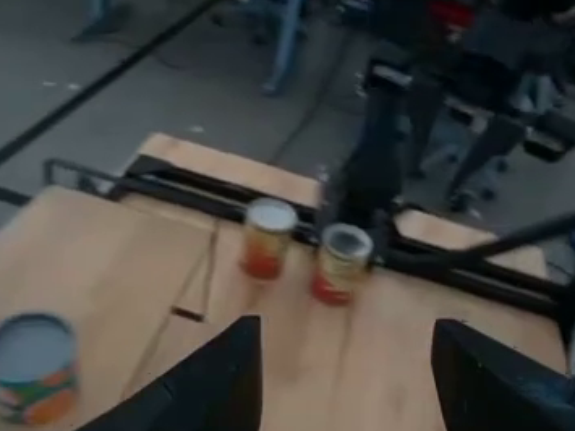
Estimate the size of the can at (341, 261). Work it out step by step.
Actual size ≈ 11.6 cm
Edges: (329, 303), (352, 226)
Apparent size = sqrt((352 - 329)^2 + (303 - 226)^2) = 80 px
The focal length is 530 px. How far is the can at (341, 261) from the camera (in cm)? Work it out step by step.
Distance from the camera = focal length * actual size / apparent size = 530 * 11.6 / 80 = 76.8 cm
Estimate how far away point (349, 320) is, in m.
0.752
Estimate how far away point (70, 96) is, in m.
2.743
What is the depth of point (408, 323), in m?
0.776
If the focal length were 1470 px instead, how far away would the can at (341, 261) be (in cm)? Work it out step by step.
Distance from the camera = focal length * actual size / apparent size = 1470 * 11.6 / 80 = 213.2 cm
